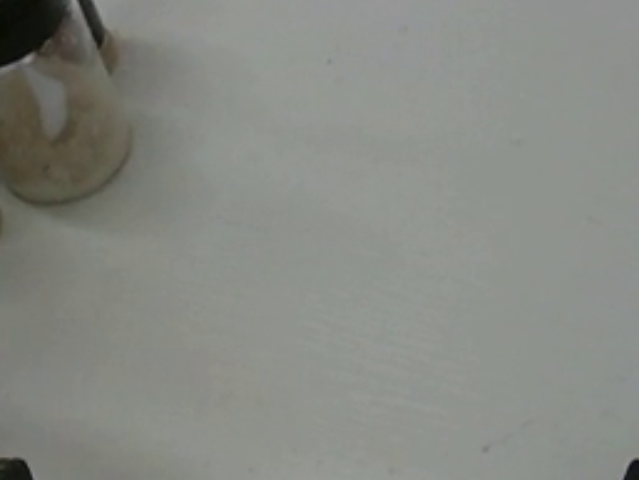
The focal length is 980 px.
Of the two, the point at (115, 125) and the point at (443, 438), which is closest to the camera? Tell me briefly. The point at (443, 438), I think.
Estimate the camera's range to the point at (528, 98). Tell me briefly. Depth: 17 inches.
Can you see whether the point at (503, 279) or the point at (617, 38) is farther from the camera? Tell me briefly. Farther: the point at (617, 38)
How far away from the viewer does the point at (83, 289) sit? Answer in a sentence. I'd estimate 16 inches.
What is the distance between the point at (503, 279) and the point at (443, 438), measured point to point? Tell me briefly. About 3 inches.
